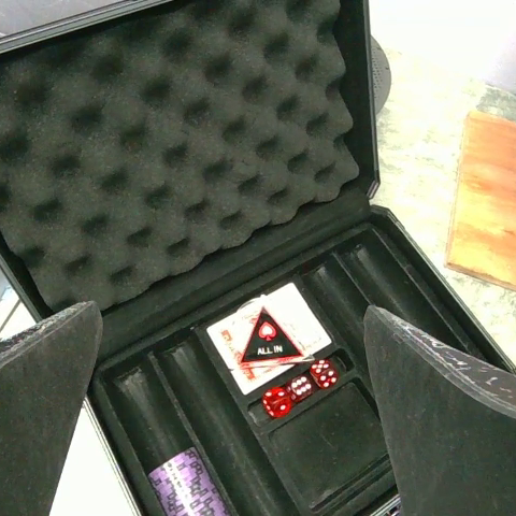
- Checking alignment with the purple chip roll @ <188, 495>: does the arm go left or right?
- The purple chip roll @ <188, 495>? left.
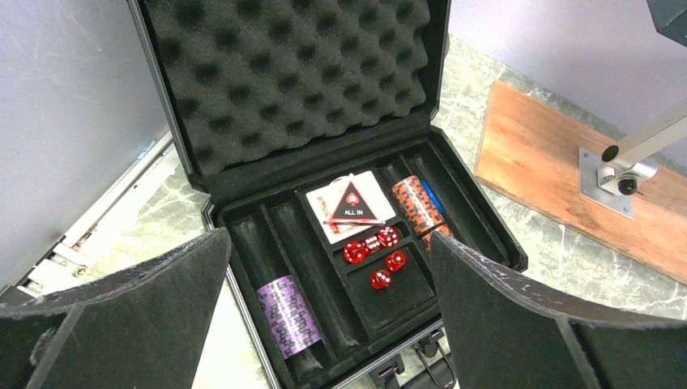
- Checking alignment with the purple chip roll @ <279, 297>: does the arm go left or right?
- The purple chip roll @ <279, 297>? left.
